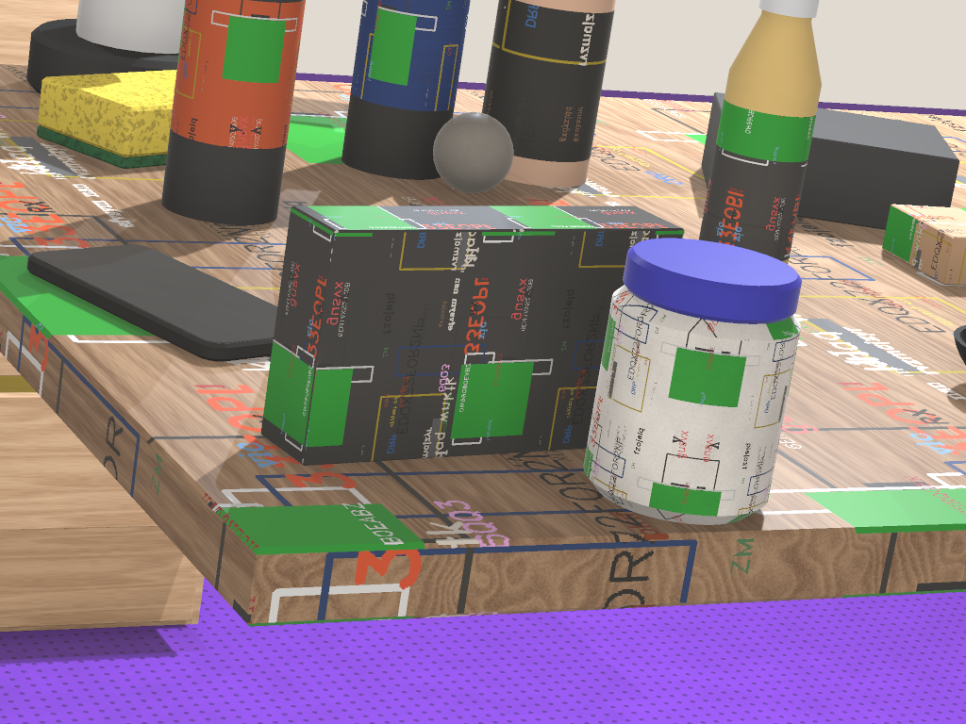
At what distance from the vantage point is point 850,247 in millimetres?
1515

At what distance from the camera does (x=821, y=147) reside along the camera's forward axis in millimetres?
1559

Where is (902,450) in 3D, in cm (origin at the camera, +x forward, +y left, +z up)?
(115.4, -18.1, -3.8)

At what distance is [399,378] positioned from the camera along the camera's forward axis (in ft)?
3.371

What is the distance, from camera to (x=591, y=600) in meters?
0.998

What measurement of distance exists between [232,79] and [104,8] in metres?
0.264

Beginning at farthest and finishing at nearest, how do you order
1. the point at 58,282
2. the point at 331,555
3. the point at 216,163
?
the point at 216,163 > the point at 58,282 > the point at 331,555

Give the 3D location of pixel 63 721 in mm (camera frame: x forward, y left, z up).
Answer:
(2687, 422, -362)

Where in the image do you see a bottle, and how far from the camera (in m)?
(765, 133), 1.364 m

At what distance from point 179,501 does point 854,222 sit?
68.0 centimetres

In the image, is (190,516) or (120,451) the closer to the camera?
(190,516)

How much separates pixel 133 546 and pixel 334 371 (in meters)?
1.924

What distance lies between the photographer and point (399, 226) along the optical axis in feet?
3.316

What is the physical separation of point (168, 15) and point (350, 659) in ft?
4.844

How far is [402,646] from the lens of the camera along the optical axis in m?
3.003

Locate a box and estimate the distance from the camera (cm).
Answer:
[443, 328], 103.1 cm

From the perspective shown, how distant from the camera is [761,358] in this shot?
100.0 cm

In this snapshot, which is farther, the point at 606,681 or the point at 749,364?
the point at 606,681

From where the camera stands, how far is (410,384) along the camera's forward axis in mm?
1031
